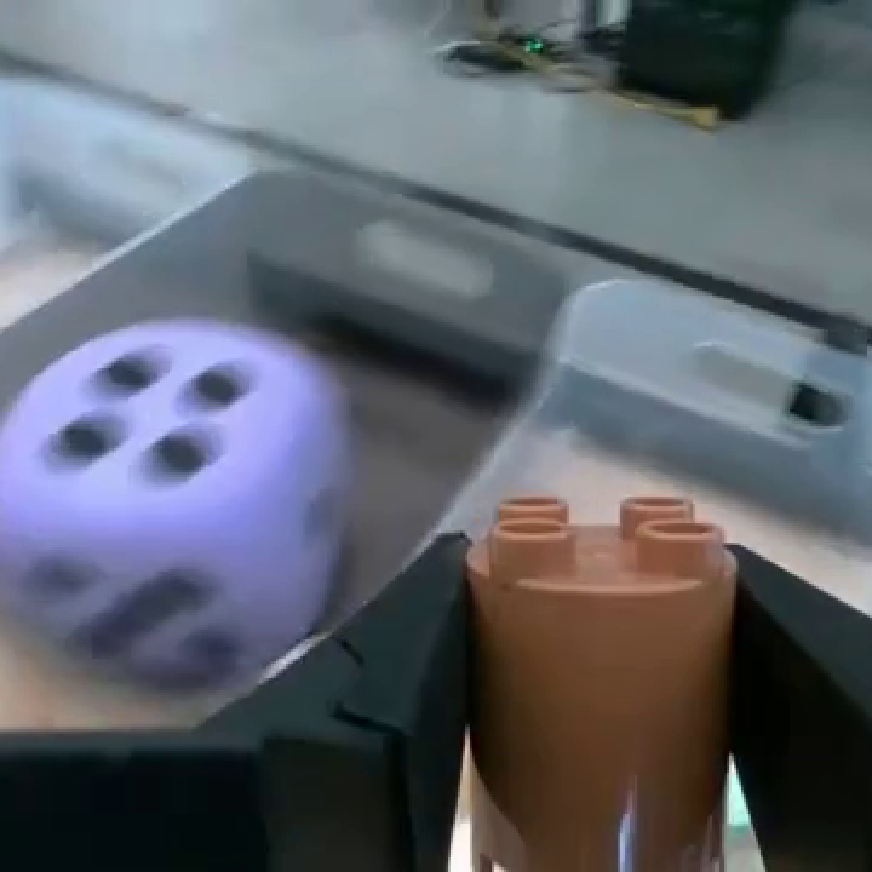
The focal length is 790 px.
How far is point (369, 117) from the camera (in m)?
2.356
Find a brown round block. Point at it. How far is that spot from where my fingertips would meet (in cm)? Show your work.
Where the fingertips would meet: pixel (596, 573), depth: about 10.9 cm
Brown round block: pixel (601, 597), depth: about 7.9 cm
Ahead = object depth - fingertip depth = 7.9 - 10.9 = -3.0 cm
Right of the fingertips: about -0.2 cm
Down from the fingertips: about -0.3 cm
Distance = sqrt(ahead^2 + right^2 + down^2) = sqrt((-3.0)^2 + (-0.2)^2 + (-0.3)^2) = 3.0 cm
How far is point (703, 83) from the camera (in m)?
2.514
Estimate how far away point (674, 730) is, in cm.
8.2
